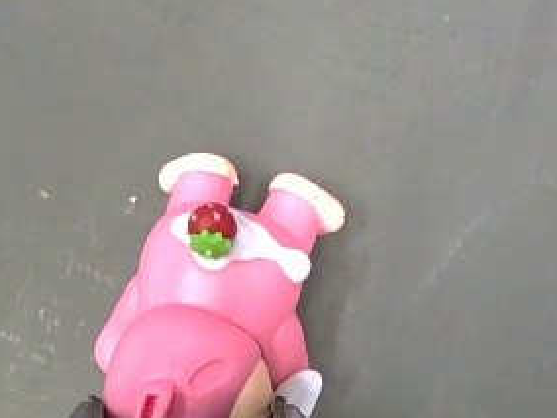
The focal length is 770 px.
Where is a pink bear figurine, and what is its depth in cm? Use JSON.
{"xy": [202, 338], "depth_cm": 14.0}
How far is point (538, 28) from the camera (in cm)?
15.8
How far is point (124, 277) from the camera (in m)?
0.173
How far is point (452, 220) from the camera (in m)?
0.159
